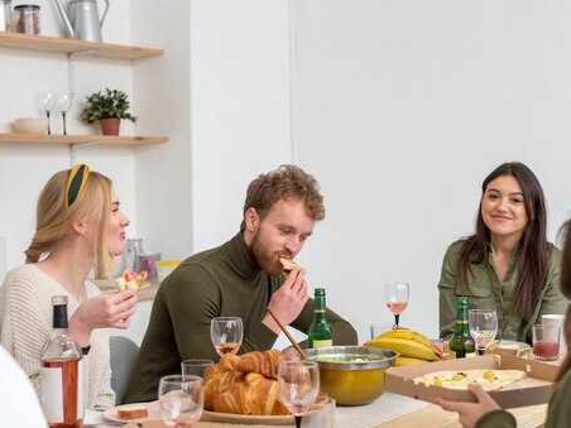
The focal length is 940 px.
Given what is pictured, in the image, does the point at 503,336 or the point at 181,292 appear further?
the point at 503,336

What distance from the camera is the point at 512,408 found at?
214 cm

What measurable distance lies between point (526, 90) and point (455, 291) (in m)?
1.49

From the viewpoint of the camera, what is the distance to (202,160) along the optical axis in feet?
16.8

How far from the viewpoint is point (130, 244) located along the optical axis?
5.04m

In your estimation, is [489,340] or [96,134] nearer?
[489,340]

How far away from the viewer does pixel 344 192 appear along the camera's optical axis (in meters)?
5.43

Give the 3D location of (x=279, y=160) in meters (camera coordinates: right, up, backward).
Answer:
(-0.03, 0.31, -5.58)

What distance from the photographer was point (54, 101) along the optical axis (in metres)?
4.72

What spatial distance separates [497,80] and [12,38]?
241 centimetres

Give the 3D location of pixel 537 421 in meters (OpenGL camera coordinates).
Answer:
(0.60, -0.49, -2.23)

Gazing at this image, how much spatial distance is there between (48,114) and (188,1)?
3.15ft

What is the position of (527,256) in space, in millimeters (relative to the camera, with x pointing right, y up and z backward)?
(914, -162, -3566)

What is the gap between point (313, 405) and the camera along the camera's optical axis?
1866 millimetres

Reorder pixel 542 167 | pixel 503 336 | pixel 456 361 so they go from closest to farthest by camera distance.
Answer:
1. pixel 456 361
2. pixel 503 336
3. pixel 542 167

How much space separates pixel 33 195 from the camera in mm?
4832

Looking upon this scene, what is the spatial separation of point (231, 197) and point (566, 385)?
12.6ft

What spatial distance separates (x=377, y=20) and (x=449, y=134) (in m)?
0.81

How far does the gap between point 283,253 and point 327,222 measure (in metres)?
2.65

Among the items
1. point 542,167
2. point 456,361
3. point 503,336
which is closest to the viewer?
point 456,361

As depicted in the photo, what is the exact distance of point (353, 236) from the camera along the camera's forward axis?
5415 millimetres

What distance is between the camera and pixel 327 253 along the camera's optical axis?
5540mm

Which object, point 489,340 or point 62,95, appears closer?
point 489,340
